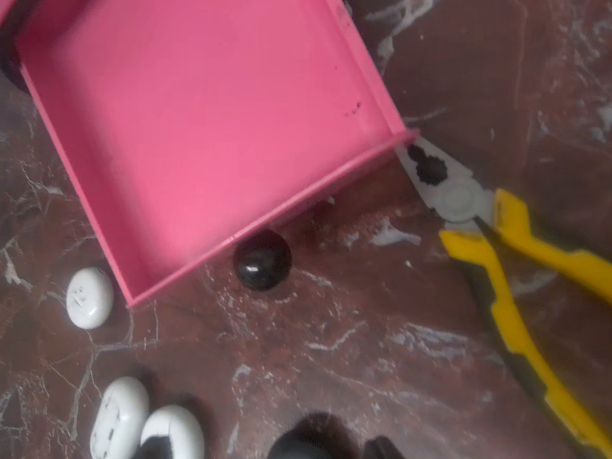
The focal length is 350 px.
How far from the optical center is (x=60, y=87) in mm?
216

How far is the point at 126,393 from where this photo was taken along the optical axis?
23.9 cm

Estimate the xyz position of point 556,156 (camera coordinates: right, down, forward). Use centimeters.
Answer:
(11.1, -3.0, 17.8)

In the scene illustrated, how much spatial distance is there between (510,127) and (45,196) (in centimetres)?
42.4

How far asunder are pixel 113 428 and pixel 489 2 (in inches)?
13.27

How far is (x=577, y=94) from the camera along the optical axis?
0.179 metres

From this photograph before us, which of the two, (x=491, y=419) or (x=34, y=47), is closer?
(x=491, y=419)

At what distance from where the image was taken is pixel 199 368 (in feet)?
0.789

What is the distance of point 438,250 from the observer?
0.625ft

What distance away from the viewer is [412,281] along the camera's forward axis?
0.193 m

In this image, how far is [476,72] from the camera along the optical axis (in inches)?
7.80

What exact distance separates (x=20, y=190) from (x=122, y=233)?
0.294 m

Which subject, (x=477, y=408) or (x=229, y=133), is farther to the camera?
(x=229, y=133)

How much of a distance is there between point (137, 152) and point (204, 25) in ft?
0.264

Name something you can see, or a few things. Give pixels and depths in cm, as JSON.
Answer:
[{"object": "pliers", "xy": [512, 326], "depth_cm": 15.8}]

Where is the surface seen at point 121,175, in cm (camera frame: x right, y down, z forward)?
(-12.0, -3.2, 21.9)

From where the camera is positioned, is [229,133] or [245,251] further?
[229,133]

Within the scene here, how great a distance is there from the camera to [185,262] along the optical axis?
0.214m
